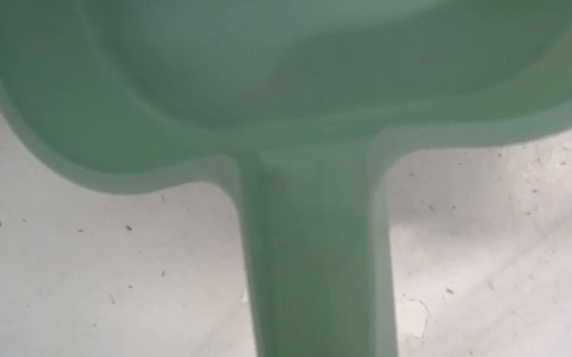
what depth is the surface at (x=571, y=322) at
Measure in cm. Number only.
12.3
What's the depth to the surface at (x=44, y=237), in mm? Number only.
168
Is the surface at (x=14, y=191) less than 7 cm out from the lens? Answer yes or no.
No
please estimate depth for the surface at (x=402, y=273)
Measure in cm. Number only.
13.3
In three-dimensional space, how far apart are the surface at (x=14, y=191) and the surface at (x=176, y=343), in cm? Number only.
7.4
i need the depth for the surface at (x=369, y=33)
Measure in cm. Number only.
10.3
